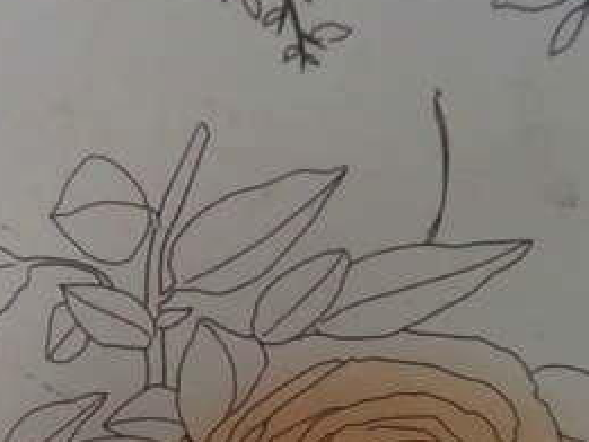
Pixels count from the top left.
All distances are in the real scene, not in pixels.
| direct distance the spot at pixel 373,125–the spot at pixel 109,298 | 1 inch. |
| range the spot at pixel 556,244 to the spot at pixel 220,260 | 1 inch. |
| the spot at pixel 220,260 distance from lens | 3 inches. |
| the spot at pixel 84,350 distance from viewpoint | 3 inches. |
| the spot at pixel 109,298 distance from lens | 3 inches. |
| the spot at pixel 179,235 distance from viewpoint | 3 inches. |
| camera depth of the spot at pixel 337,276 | 3 inches. |
